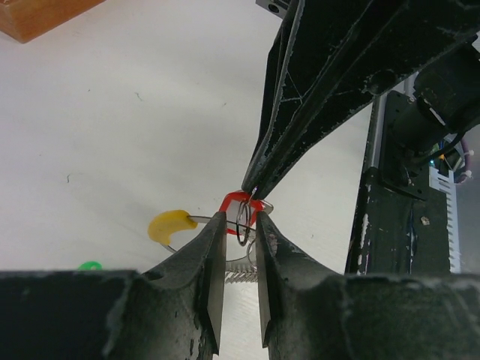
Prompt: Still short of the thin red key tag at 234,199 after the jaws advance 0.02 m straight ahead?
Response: no

